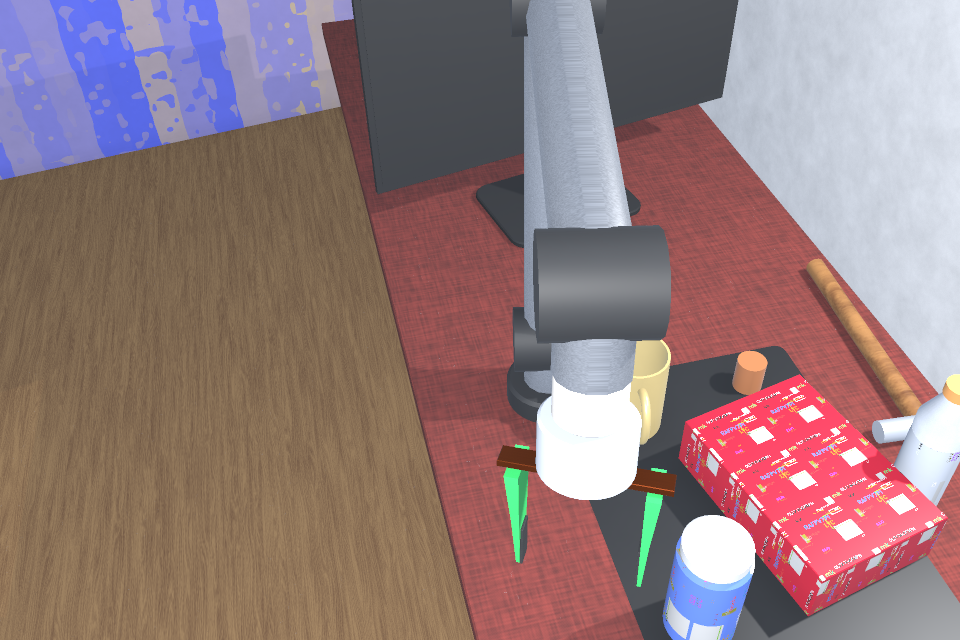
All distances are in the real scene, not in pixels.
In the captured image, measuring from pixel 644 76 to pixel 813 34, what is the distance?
51.3cm

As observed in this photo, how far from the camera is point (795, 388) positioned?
3.421ft

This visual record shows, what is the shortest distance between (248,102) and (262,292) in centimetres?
89.7

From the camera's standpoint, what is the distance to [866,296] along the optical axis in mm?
1651

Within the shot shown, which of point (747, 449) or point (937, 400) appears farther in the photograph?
point (747, 449)

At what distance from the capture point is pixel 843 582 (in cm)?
89.1

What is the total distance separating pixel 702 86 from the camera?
4.616ft

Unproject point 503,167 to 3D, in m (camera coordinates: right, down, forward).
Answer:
(0.039, -0.252, 1.510)

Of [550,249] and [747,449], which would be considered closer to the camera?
[550,249]

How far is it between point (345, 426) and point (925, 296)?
1.24 m

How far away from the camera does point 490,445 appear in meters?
1.08

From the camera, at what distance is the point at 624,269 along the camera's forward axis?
0.57 meters

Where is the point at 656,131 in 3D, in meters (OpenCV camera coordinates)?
(0.304, -0.325, 1.579)

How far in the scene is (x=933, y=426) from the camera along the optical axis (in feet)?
3.00

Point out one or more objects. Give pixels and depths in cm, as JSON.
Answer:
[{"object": "box", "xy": [809, 492], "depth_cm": 93.7}, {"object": "monitor", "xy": [474, 83], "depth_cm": 122.7}]

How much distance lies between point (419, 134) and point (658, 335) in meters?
0.73

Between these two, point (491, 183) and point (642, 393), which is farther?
point (491, 183)

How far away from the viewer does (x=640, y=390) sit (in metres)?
1.01
